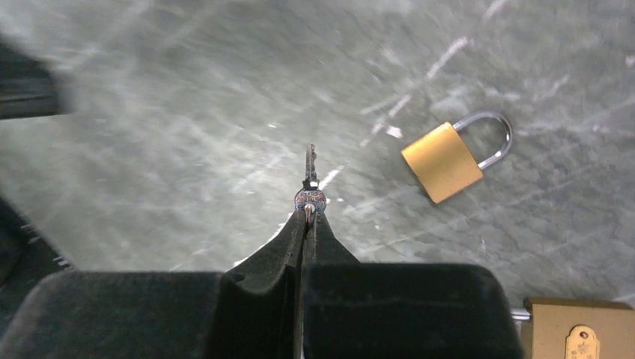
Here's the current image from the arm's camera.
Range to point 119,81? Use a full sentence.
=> Point 119,81 has a depth from the camera of 22.6 cm.
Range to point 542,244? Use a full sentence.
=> Point 542,244 has a depth from the camera of 18.8 cm.
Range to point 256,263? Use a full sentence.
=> Point 256,263 has a depth from the camera of 8.7 cm.
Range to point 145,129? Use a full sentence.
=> Point 145,129 has a depth from the camera of 22.8 cm.
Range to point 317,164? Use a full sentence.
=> Point 317,164 has a depth from the camera of 20.7 cm.
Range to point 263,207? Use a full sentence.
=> Point 263,207 has a depth from the camera of 22.0 cm.
